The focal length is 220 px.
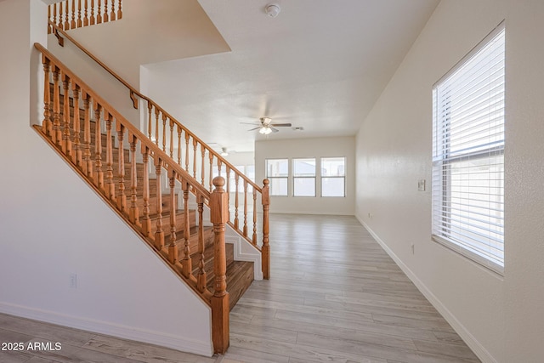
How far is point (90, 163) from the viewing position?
1738 millimetres

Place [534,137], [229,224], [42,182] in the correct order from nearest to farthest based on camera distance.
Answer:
[534,137] < [42,182] < [229,224]

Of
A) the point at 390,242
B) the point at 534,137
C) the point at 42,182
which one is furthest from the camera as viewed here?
the point at 390,242

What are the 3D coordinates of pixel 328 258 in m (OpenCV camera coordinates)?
(0.85, 1.16, 3.26)

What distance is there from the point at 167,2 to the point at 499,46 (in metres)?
3.42

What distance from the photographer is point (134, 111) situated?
10.2 ft

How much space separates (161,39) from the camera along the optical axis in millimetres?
2844

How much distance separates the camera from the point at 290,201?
7.88 metres

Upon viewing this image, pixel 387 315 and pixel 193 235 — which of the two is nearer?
pixel 387 315

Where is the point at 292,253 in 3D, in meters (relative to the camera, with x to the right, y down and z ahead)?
(0.34, 1.17, 3.50)

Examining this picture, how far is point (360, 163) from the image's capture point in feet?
20.2

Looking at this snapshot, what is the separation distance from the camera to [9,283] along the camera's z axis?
193cm

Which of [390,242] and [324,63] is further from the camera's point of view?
[390,242]

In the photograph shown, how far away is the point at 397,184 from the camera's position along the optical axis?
2.98 m

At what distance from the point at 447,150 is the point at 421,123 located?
19.5 inches

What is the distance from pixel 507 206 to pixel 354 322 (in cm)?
135

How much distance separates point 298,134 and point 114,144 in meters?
5.23

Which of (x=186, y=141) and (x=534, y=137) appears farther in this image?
(x=186, y=141)

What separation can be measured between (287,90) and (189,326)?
341 cm

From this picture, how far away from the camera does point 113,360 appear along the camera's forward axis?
1.43m

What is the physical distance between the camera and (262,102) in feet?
13.8

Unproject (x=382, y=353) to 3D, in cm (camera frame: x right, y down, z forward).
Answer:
(76, 118, 150)

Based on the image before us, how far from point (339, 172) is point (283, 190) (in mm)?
2087
